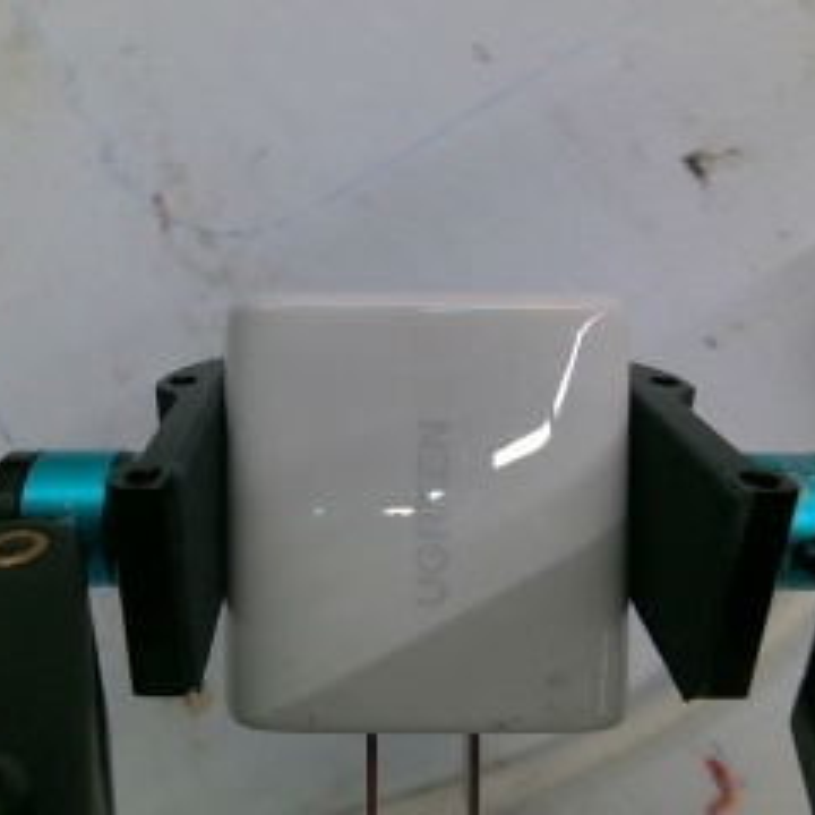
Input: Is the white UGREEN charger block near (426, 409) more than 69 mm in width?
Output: no
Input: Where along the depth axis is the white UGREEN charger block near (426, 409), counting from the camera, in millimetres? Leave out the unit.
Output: 92
